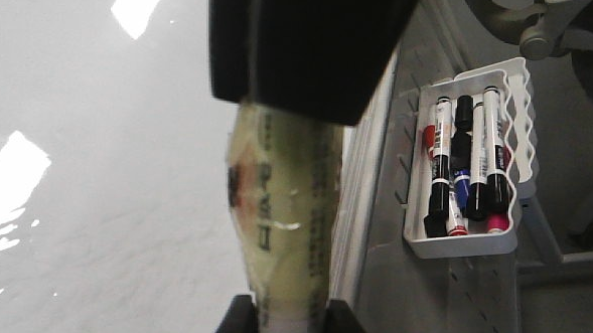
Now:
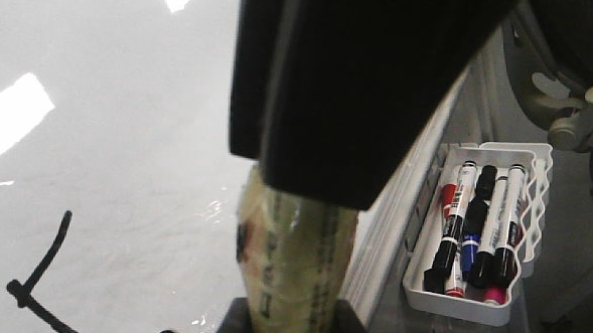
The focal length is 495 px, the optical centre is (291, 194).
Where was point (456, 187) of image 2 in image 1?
[435, 127]
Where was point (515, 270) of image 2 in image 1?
[511, 192]
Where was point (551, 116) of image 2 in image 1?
[518, 29]
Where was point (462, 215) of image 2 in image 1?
[447, 153]
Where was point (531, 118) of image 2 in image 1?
[499, 36]
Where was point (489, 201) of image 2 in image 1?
[471, 131]
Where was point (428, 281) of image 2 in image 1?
[429, 227]
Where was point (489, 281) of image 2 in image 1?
[488, 210]
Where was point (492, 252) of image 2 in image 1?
[484, 180]
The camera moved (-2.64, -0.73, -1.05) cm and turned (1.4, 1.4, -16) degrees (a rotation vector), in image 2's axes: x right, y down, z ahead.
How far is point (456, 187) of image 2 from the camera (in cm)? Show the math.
Same point in image 1: (435, 127)
Lens distortion: small
Without the rotation = (435, 127) rotated by (-1.4, -1.4, 16) degrees = (433, 180)
Disparity in x = 433 − 456 = -23 px
Pixels from centre = 433 − 291 = 142 px
Depth = (focal length × move right − pixels from centre × move ahead) ÷ disparity = (495 × (-2.64) − 142 × (-1.05)) ÷ (-23) = (-1306.8 − (-149.1)) ÷ (-23) = -1157.7 ÷ (-23) = 50.3 cm
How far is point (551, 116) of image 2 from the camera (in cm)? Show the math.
Same point in image 1: (518, 29)
Lens distortion: small
Without the rotation = (518, 29) rotated by (-1.4, -1.4, 16) degrees = (537, 110)
Disparity in x = 537 − 551 = -14 px
Pixels from centre = 537 − 291 = 246 px
Depth = (focal length × move right − pixels from centre × move ahead) ÷ disparity = (495 × (-2.64) − 246 × (-1.05)) ÷ (-14) = (-1306.8 − (-258.3)) ÷ (-14) = -1048.5 ÷ (-14) = 74.9 cm
